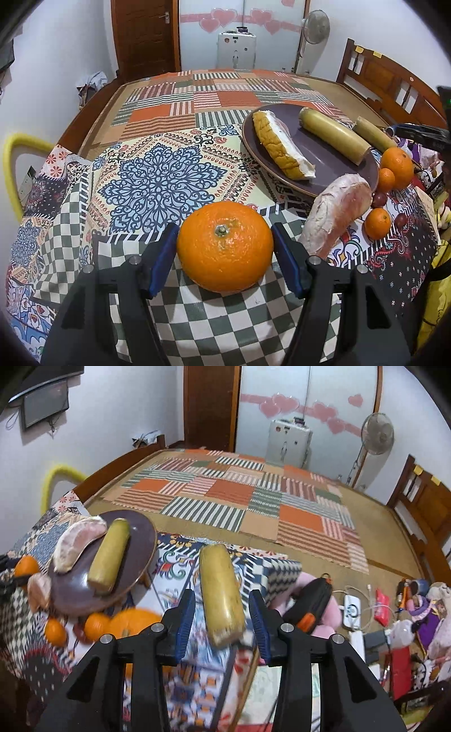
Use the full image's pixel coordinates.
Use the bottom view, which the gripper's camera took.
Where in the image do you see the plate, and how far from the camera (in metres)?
(140, 546), 0.216 metres

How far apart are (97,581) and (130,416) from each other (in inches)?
79.15

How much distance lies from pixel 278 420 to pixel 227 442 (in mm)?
1239

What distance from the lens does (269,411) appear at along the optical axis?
1312 millimetres

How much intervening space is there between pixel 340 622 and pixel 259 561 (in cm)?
27.4

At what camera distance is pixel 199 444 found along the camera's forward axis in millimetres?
2373

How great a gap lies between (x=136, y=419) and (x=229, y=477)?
1582 millimetres

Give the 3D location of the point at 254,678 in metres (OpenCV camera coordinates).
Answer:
(0.064, 0.236, 0.259)

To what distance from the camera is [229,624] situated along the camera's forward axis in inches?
5.59

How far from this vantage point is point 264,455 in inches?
66.97

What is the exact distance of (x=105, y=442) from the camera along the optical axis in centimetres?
111.4

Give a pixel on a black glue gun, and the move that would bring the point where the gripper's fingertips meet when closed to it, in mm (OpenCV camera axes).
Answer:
(310, 602), offset (162, 53, 149)

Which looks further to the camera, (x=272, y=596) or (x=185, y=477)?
(x=185, y=477)

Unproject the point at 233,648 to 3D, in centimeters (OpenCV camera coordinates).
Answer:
(1.2, 9.5, 15.3)

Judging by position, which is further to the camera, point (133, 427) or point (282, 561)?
point (133, 427)

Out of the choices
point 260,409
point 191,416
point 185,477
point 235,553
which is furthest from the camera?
point 191,416

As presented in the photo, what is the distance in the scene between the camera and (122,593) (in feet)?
0.526

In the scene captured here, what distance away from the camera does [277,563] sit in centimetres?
24.8

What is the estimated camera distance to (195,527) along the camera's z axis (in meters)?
0.546
